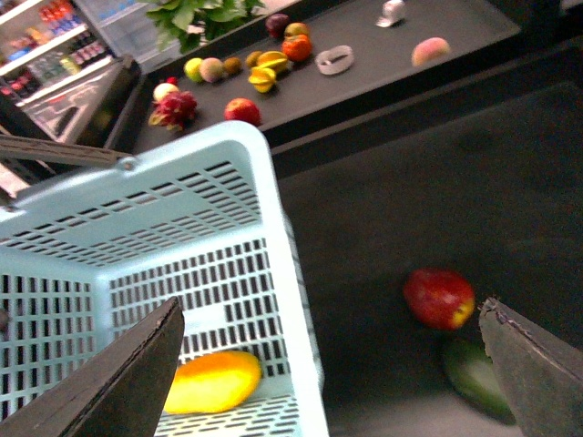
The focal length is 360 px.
<question>In this picture, how far from the camera is the point at (204, 357)? Give it in inches. A rough figure will do. Digits only.</question>
<answer>17</answer>
<question>What's the z-distance of the point at (391, 269) from the camera? Give it in inches. A rough figure will do. Digits only.</question>
<answer>22</answer>
<question>How far does the point at (265, 106) sit from the point at (463, 332)? Give it in inches. A rough figure will do. Digits only.</question>
<answer>31</answer>
<question>Is the point at (463, 332) or is the point at (483, 234) the farther one from the camera?</question>
<answer>point at (483, 234)</answer>
<question>Give me the depth of the point at (265, 106). Give it in inches. A rough figure will do. Digits only.</question>
<answer>41</answer>
<question>What depth would a depth sensor at the camera report for the point at (484, 137)? Give it in inches. A rough figure will do. Digits only.</question>
<answer>26</answer>
